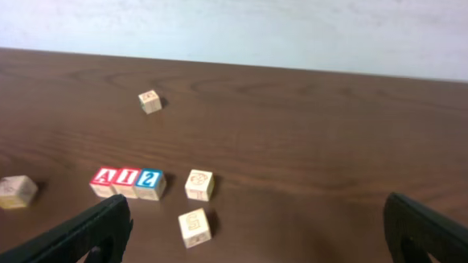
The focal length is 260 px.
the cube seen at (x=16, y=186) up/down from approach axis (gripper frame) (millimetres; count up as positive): -153
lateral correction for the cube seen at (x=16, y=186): left
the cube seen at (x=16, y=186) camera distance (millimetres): 342
